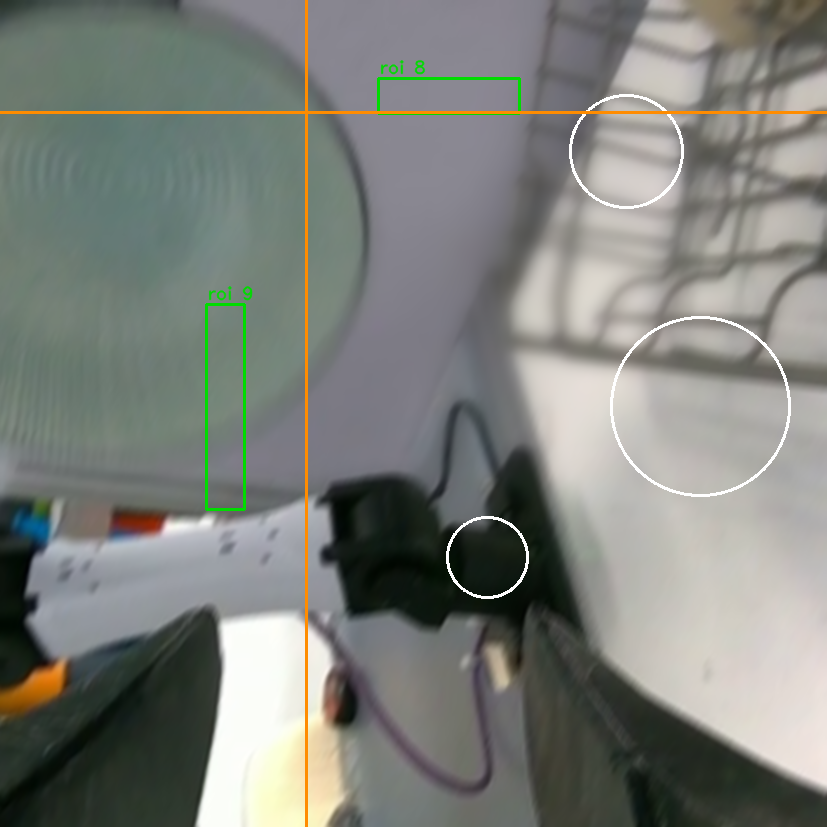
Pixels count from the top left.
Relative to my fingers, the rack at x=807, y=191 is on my right.
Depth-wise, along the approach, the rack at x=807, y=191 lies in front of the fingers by 30.3 cm.
